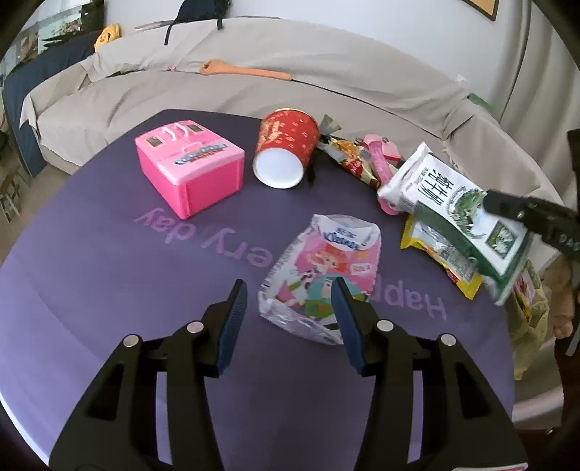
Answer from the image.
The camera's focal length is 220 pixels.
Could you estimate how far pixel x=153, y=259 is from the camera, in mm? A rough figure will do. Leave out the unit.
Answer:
148
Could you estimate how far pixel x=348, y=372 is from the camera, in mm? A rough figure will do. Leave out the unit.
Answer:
120
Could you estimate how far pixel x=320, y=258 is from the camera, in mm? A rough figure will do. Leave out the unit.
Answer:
167
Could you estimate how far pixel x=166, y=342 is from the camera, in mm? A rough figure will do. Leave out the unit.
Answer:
67
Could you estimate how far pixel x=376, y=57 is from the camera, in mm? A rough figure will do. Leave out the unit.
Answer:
612
